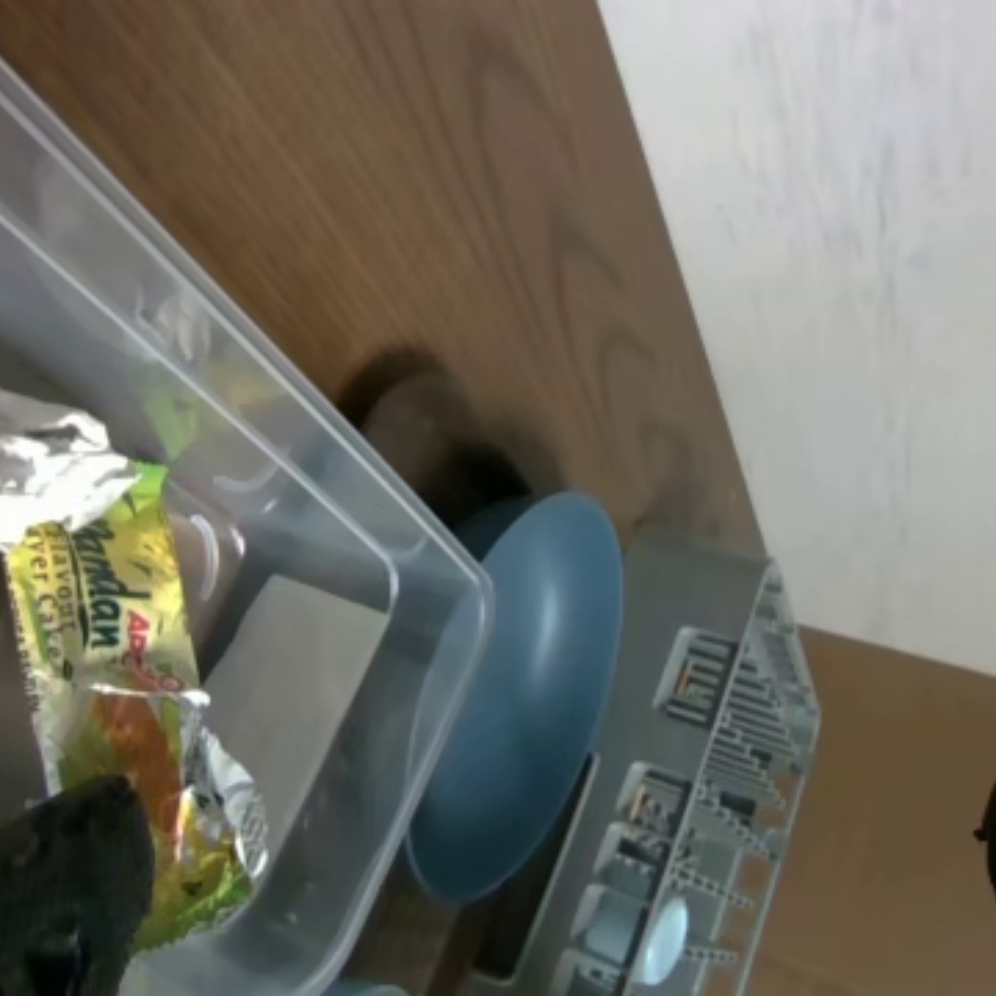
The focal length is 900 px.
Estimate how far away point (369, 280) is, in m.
0.352
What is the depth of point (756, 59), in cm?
45.7
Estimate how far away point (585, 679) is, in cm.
52.5
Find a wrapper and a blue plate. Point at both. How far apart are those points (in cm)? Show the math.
Wrapper: at (98, 598), depth ≈ 23.9 cm
Blue plate: at (546, 543), depth ≈ 47.8 cm
Difference across the image ≈ 11.6 cm
Depth difference = 47.8 - 23.9 = 23.9 cm
Distance = √(difference across the image² + depth difference²) = √(11.6² + 23.9²) = 26.6 cm
